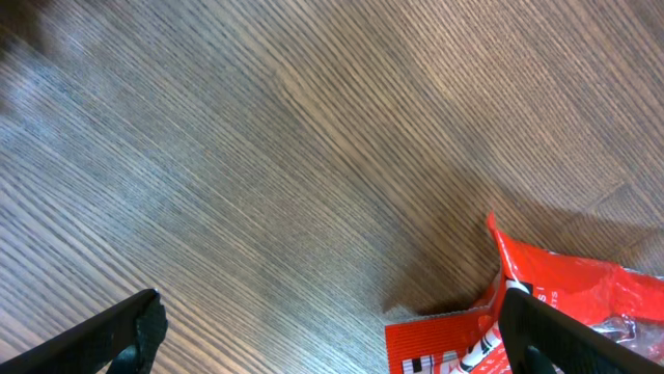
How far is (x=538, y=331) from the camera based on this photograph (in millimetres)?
77

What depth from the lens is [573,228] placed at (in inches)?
7.23

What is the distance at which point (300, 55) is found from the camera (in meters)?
0.153

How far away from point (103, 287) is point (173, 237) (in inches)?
2.13

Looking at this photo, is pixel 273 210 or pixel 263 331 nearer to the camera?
pixel 273 210

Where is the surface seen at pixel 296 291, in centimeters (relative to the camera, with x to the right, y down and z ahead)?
(-2.1, 5.9, 19.1)

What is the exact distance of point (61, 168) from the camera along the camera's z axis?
6.55 inches

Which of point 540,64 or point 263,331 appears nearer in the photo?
point 540,64

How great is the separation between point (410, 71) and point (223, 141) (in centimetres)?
9.5

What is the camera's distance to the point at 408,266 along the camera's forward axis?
0.188m

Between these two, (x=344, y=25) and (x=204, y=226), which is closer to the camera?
(x=344, y=25)

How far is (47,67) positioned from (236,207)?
106 millimetres

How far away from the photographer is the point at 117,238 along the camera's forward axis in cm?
17.9

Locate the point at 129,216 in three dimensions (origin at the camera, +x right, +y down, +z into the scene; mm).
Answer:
(-107, 15, 175)

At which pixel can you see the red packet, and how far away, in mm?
[581, 311], 152 mm

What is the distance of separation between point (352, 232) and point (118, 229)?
124 mm

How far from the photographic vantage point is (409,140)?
0.166 metres

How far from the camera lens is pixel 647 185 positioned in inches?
6.98
